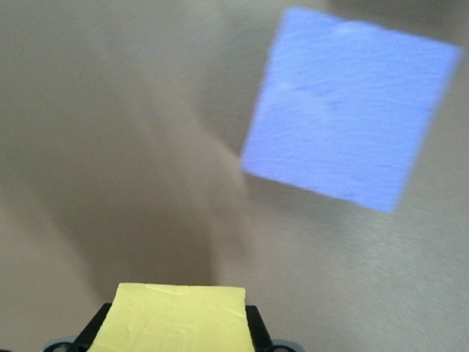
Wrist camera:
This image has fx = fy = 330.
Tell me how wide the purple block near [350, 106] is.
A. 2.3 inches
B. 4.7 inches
A
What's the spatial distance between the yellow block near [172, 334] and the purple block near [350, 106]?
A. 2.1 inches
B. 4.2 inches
B
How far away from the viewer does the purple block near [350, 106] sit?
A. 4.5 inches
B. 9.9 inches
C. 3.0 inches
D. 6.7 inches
A
